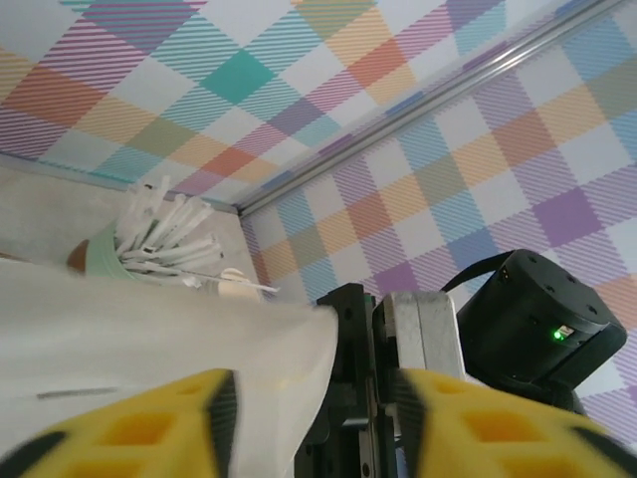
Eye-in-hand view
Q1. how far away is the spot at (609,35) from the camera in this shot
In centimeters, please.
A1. around 72.6 centimeters

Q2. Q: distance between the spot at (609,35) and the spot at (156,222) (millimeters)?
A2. around 869 millimeters

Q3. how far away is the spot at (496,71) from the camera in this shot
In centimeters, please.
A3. around 79.2 centimeters

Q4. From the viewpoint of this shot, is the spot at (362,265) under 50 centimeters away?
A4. no

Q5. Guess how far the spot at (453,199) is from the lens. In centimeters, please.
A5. around 83.5 centimeters

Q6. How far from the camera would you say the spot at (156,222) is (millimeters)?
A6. around 517 millimeters

